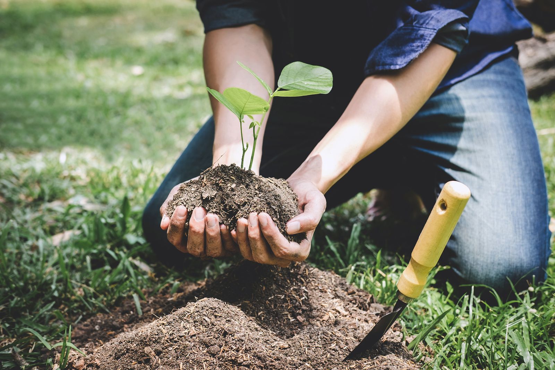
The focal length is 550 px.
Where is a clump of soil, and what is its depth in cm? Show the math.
Pixel: (238, 197)
Edge pixels: (179, 188), (298, 205)
Span in the image = √((298 - 179)² + (205 - 188)²) = 120 px
Physical span ≈ 14.3 cm
Depth = focal length · physical span / span in the image = 550 · 14.3 / 120 = 65.5 cm
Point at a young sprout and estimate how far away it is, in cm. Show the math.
Pixel: (286, 87)
Edge pixels: (235, 114), (326, 69)
Span in the image = √((326 - 235)² + (114 - 69)²) = 102 px
Physical span ≈ 11.1 cm
Depth = focal length · physical span / span in the image = 550 · 11.1 / 102 = 59.9 cm
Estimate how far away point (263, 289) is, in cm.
71.7
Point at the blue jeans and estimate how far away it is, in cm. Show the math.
Pixel: (426, 162)
Edge pixels: (184, 153), (545, 181)
Span in the image = √((545 - 184)² + (181 - 153)²) = 362 px
Physical span ≈ 58.9 cm
Depth = focal length · physical span / span in the image = 550 · 58.9 / 362 = 89.5 cm
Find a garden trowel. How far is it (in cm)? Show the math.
Pixel: (421, 258)
Edge pixels: (357, 358), (463, 185)
Span in the image = √((463 - 357)² + (358 - 185)²) = 203 px
Physical span ≈ 22.0 cm
Depth = focal length · physical span / span in the image = 550 · 22.0 / 203 = 59.6 cm
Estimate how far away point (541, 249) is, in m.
0.813
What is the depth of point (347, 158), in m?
0.742
